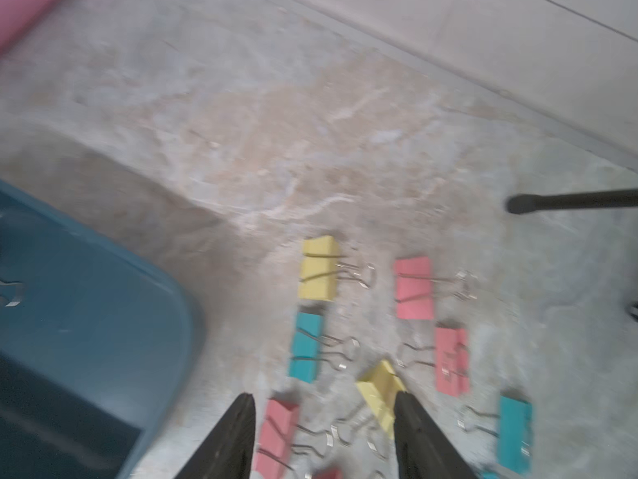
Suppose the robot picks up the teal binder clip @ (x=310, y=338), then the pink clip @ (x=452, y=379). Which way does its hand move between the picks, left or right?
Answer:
Right
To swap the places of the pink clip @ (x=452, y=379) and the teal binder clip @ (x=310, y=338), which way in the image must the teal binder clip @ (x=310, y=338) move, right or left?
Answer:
Right
